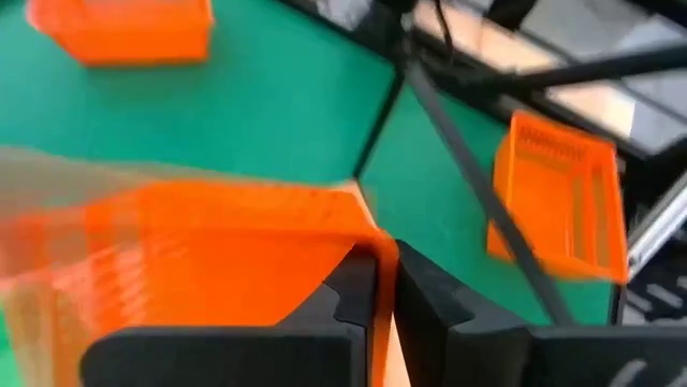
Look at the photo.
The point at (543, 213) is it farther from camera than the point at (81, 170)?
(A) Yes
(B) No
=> A
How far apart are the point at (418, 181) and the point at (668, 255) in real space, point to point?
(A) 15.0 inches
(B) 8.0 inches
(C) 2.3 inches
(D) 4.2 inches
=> A
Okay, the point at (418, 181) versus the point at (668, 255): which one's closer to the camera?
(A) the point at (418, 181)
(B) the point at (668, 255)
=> A
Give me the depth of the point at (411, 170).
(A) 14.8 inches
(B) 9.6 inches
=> A
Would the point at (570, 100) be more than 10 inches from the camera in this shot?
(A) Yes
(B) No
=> A
